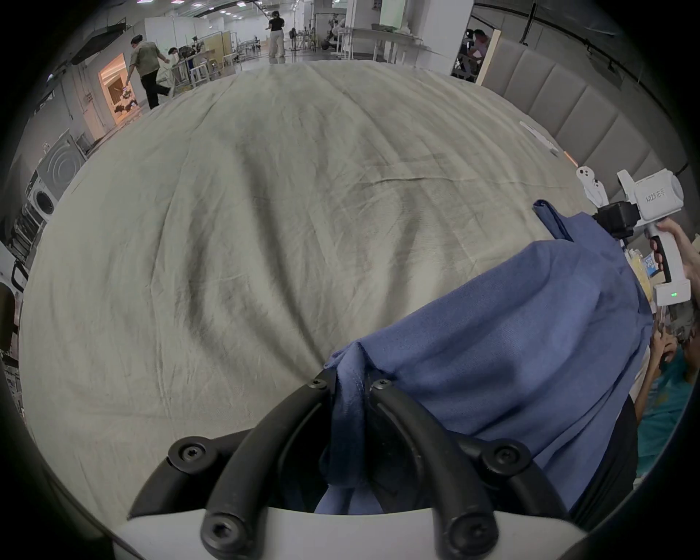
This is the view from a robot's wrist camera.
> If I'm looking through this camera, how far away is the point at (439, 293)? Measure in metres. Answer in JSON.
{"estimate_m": 0.105}
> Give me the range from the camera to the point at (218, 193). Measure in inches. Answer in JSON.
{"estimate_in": 4.9}
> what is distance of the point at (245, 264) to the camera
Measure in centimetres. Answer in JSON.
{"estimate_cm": 10.4}
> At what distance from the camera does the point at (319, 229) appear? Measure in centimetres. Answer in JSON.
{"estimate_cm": 11.7}
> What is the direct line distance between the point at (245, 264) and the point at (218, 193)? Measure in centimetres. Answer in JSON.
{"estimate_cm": 7.2}
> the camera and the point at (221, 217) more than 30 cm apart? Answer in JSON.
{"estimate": false}
